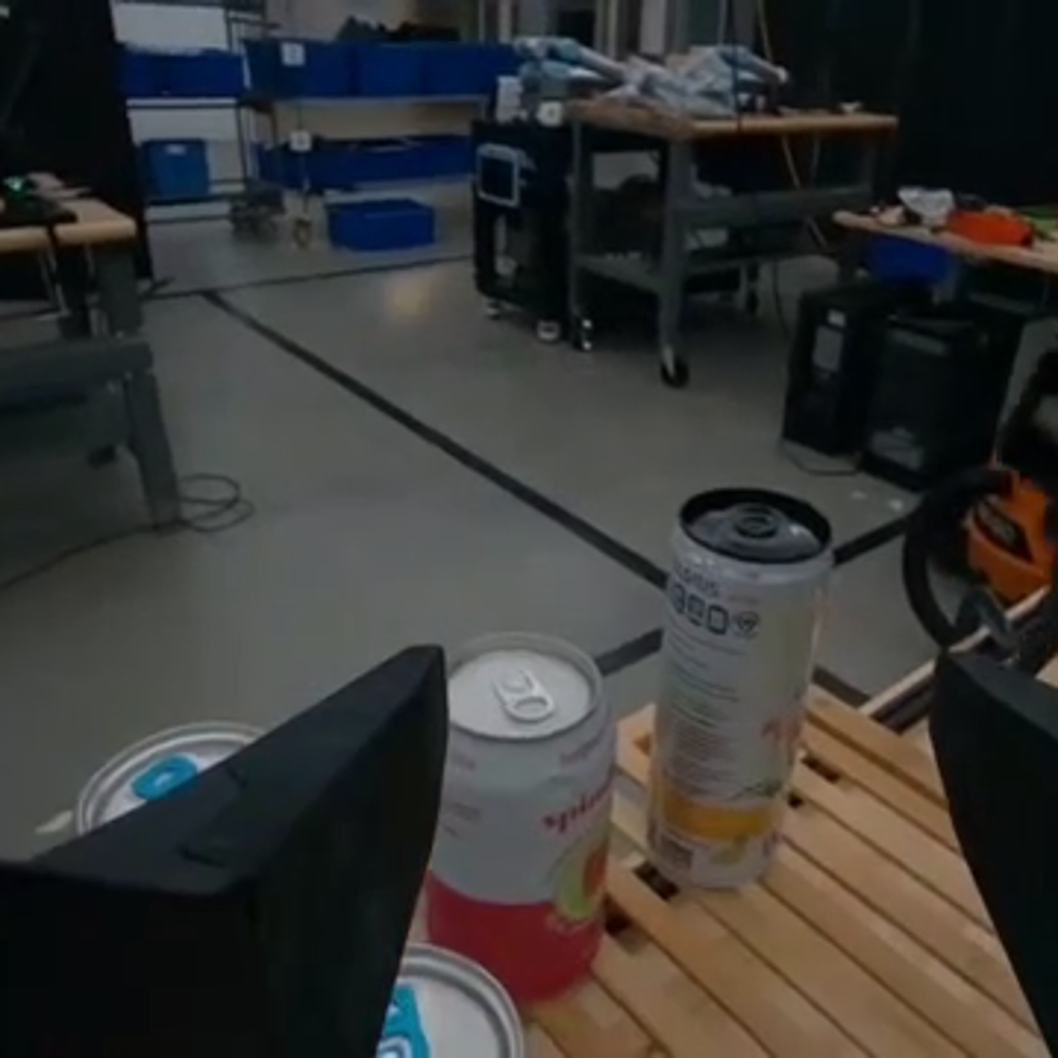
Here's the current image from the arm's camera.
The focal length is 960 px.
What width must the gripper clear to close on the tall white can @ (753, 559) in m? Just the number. 0.051
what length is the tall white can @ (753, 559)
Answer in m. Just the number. 0.158
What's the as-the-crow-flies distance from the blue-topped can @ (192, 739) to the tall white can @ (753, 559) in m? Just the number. 0.175
